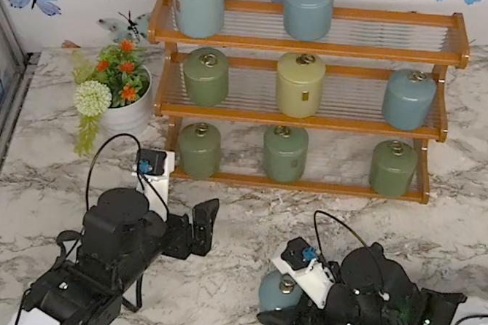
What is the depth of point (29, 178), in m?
1.035
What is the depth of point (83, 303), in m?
0.571
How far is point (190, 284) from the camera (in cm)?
91.1
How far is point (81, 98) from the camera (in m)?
0.954
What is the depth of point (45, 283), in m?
0.580
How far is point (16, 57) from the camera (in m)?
1.236
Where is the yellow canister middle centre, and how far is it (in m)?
(300, 74), 0.881 m
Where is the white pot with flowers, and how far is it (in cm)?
(116, 100), 101.1 cm
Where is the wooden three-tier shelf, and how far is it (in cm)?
(354, 111), 96.9 cm
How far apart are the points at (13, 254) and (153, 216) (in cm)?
46.2
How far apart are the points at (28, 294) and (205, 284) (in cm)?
38.5
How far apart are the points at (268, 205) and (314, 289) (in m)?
0.297
